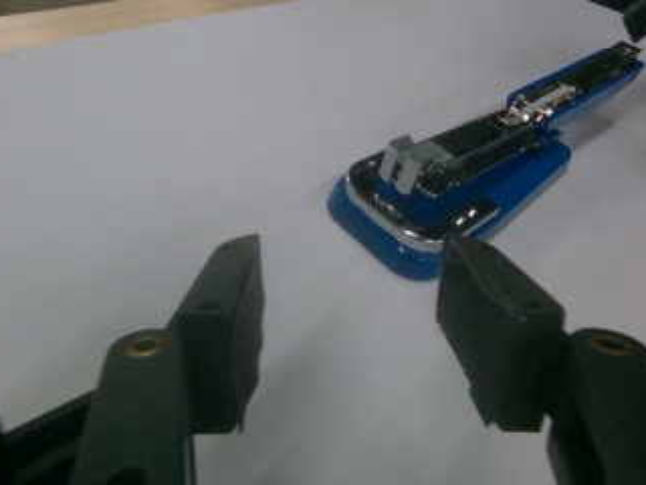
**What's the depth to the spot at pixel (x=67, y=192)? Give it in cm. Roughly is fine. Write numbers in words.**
seventeen centimetres

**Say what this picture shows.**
Two dark gripper fingers reach over a pale surface towards an opened blue stapler with shiny metal parts.

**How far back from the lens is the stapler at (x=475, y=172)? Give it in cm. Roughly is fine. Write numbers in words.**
eighteen centimetres

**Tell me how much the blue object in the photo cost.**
The photo doesn't show what it cost, so I can't tell.

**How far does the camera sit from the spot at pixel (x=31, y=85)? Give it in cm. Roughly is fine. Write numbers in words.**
twenty-two centimetres

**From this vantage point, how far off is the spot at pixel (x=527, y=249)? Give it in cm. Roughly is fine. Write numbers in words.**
nineteen centimetres

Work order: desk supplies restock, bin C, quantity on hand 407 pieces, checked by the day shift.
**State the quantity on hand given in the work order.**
The work order gives a quantity on hand of 407 pieces.

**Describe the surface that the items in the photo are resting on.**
They are resting on a plain, flat, whitish surface with a light wood-coloured strip along its far edge.

